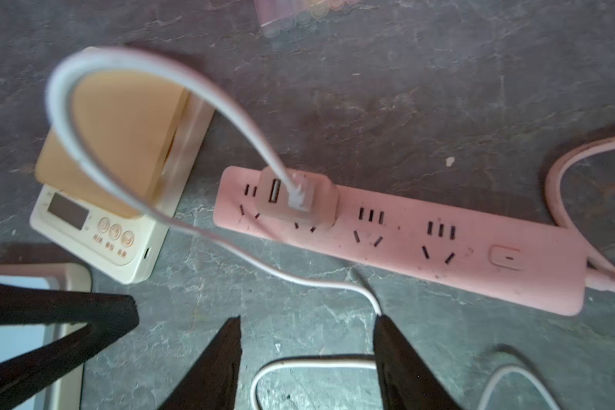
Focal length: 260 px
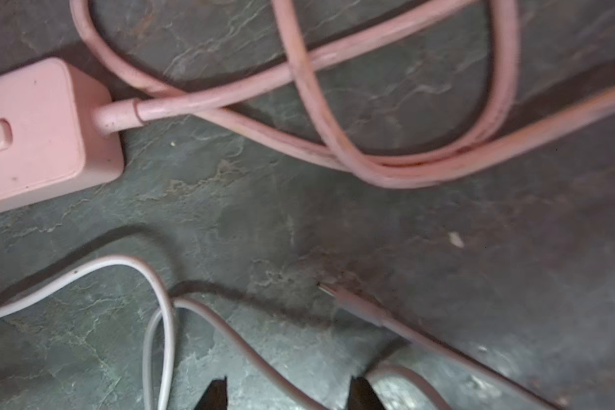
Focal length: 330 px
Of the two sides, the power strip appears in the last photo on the left.
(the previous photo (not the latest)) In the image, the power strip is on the right.
